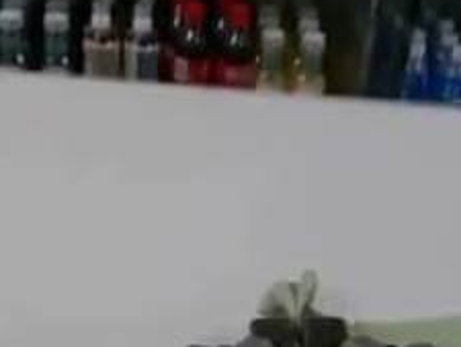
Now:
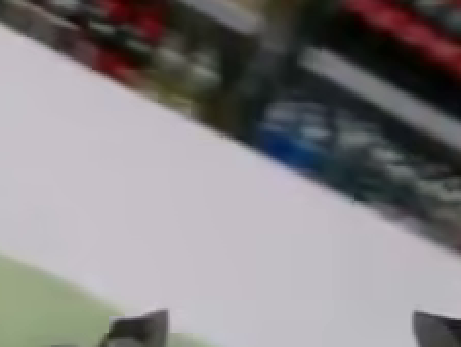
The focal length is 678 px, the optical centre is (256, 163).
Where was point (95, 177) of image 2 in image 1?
[268, 249]
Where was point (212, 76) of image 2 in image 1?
[320, 39]
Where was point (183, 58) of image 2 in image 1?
[282, 32]
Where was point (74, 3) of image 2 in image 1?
[149, 22]
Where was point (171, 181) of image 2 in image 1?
[371, 205]
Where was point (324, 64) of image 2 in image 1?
out of view
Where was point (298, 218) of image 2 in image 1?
out of view
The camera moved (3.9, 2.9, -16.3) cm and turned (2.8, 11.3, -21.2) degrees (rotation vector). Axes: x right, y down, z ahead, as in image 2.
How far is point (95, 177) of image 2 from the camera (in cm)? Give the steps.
Match in image 1: (268, 249)
Lens distortion: small
Without the rotation = (268, 249) rotated by (-2.8, -11.3, 21.2) degrees = (96, 258)
Shift in y = 258 - 177 = 81 px
Pixels from centre = 258 - 163 = 95 px
Depth = (focal length * move down - pixels from centre * move ahead) / shift = (678 * 2.9 - 95 * (-16.3)) / 81 = (1966.2 - (-1548.5)) / 81 = 3514.7 / 81 = 43.4 cm
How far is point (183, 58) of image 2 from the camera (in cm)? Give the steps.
Match in image 1: (282, 32)
Lens distortion: small
Without the rotation = (282, 32) rotated by (-2.8, -11.3, 21.2) degrees = (191, 59)
Shift in x = 191 - 183 = 8 px, too small to triangulate
Depth by eye ≈ 135.6 cm
